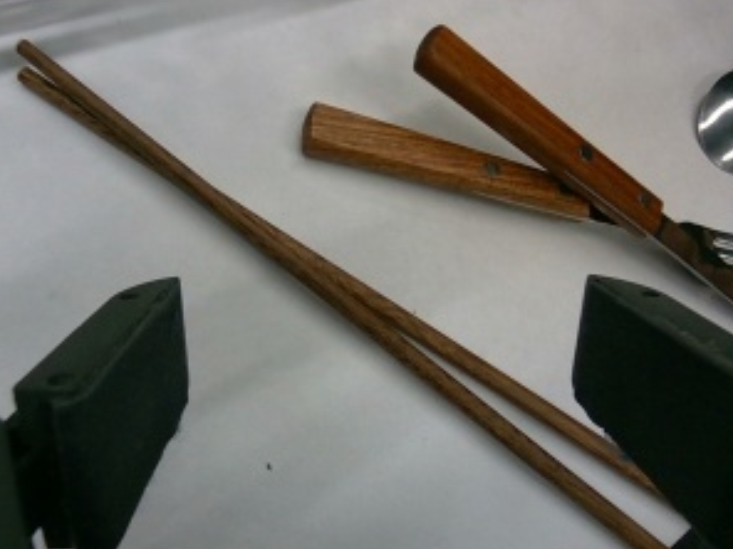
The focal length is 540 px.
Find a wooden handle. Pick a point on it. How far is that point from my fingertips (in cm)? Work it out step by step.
Where the fingertips would meet: at (384, 305), depth ~ 11.4 cm
Wooden handle: at (454, 65), depth ~ 15.7 cm
Ahead = object depth - fingertip depth = 15.7 - 11.4 = 4.3 cm
Right of the fingertips ~ 2.4 cm
Down from the fingertips ~ -6.8 cm
Straight-line distance = sqrt(ahead**2 + right**2 + down**2) = sqrt(4.3**2 + 2.4**2 + (-6.8)**2) = 8.4 cm
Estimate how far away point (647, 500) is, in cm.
16.7
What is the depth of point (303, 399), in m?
0.149
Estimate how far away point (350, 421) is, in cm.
15.1
